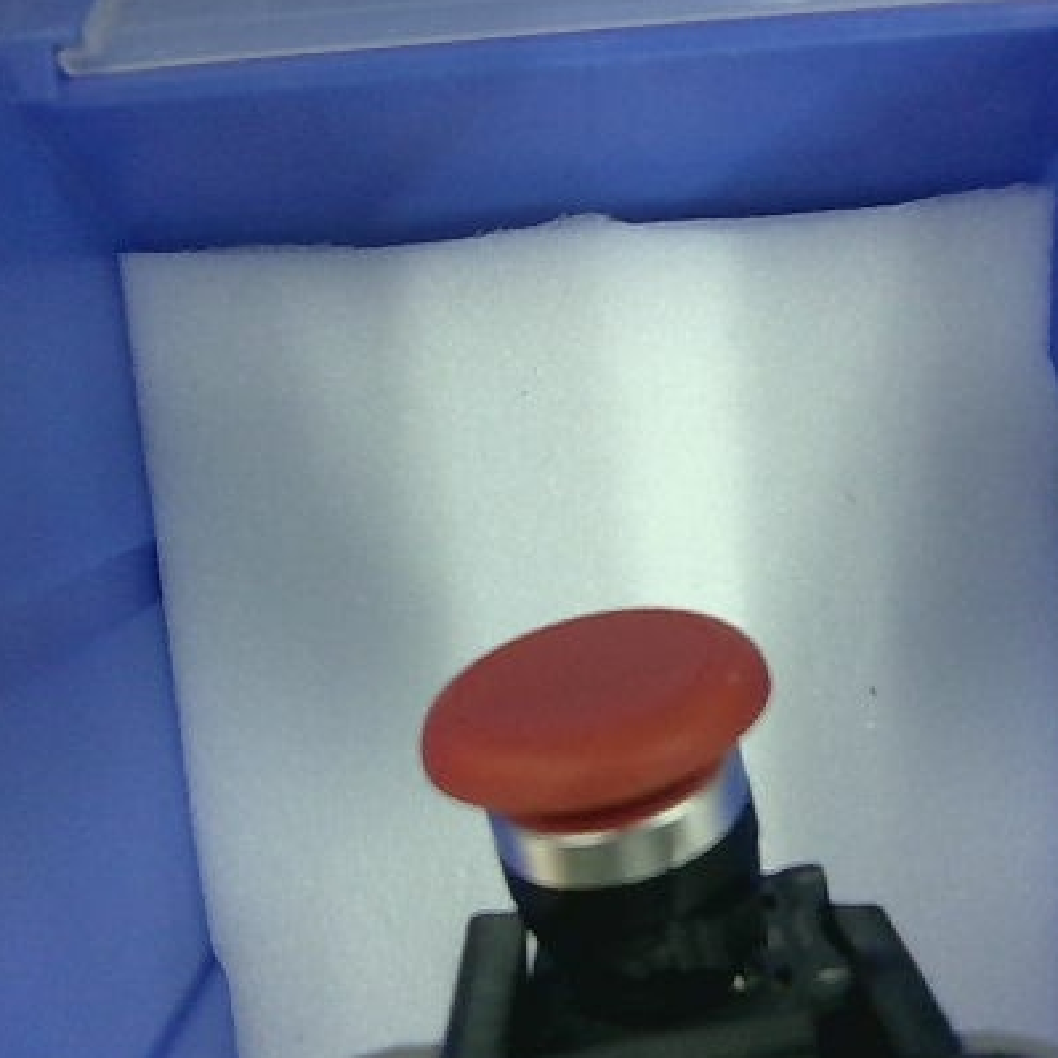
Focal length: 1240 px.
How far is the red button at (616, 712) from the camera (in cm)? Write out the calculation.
True size ≈ 4.1 cm
Edge pixels: (435, 785), (761, 655)
Apparent size = sqrt((761 - 435)^2 + (785 - 655)^2) = 351 px
Depth = focal length * true size / apparent size = 1240 * 4.1 / 351 = 14.5 cm
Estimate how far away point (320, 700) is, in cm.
25.1
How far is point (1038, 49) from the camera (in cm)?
20.6
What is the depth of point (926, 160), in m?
0.23
